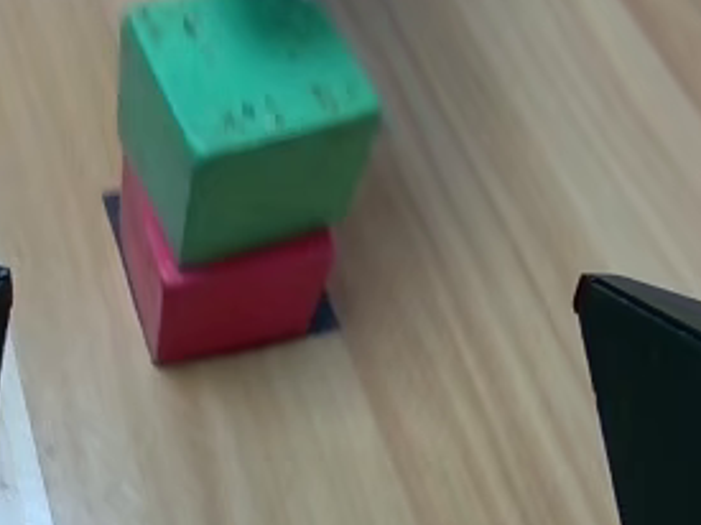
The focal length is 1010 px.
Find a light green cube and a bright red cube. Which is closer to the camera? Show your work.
Light green cube: pixel (245, 121), depth: about 18.9 cm
Bright red cube: pixel (230, 299), depth: about 22.8 cm
Comparison: 18.9 < 22.8
Closer: light green cube
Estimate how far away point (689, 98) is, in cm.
31.7
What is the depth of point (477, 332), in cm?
26.2
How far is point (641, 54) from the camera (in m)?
0.325
